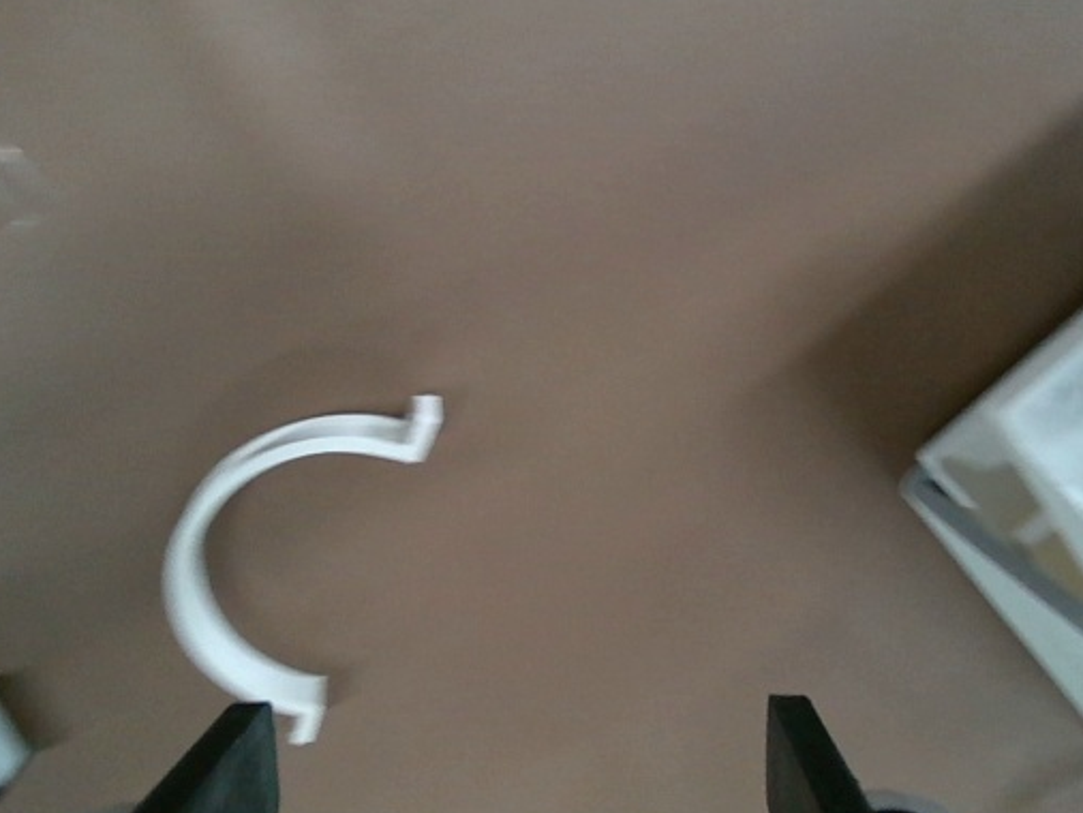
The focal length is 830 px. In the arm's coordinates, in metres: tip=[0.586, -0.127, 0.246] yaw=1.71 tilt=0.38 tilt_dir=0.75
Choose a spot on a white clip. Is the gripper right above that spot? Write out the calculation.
White clip: at (189, 565)
Going straight down, the gripper lands at: (434, 332)
Gap right in the image: about -0.126 m
Gap up in the image: about -0.102 m
Image right, in the arm's axes = (cos(yaw), sin(yaw)) = (cos(1.71), sin(1.71)) = (-0.139, 0.990)
Image up, in the arm's axes = (-sin(yaw), cos(yaw)) = (-0.990, -0.139)
Move = gap right * image right + gap up * image up = -0.126 * (-0.139, 0.990) + (-0.102) * (-0.990, -0.139) = (0.118, -0.111) m
Goal = tip + move = (0.586, -0.127) + (0.118, -0.111) = (0.704, -0.238) m
Length of the move = sqrt(0.118^2 + (-0.111)^2) = 0.162 m
Lined up (within 0.02 m)? 0.162 >= 0.02, so no
